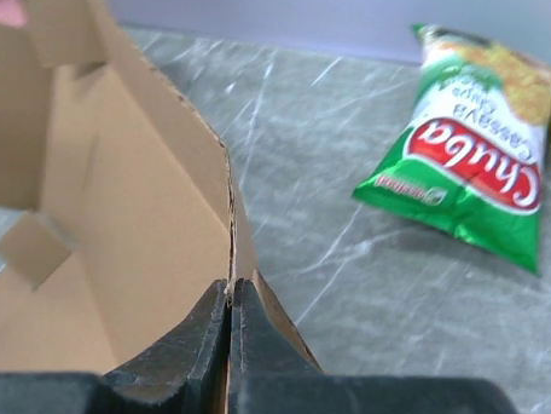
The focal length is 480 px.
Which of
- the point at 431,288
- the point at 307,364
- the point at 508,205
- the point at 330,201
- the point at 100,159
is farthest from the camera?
the point at 330,201

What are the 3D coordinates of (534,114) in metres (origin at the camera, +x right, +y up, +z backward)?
(0.248, 0.088, -0.472)

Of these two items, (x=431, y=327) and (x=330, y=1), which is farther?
(x=330, y=1)

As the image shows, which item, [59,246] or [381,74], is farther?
[381,74]

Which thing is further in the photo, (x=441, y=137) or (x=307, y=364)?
(x=441, y=137)

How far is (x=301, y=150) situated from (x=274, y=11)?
21.3cm

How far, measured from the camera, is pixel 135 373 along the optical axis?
75 mm

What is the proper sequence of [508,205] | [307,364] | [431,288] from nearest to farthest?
[307,364] → [508,205] → [431,288]

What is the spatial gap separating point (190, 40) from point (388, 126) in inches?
13.05

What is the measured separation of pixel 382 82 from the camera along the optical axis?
2.027 ft

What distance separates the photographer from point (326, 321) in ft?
1.477

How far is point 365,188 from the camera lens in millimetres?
433

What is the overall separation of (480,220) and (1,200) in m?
0.439

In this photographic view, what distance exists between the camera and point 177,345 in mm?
90

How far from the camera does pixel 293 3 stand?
24.82 inches

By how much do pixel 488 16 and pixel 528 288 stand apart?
30.4 cm

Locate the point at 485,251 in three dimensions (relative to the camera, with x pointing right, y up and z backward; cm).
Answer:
(20.5, -4.4, -47.4)

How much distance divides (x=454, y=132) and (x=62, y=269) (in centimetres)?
40.1

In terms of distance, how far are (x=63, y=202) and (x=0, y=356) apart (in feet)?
0.531

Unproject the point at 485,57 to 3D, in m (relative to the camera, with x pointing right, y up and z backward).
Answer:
(0.206, 0.147, -0.486)

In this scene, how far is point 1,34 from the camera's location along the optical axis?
0.371 metres

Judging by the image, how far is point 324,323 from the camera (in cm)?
44.9

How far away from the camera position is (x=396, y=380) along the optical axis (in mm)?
34
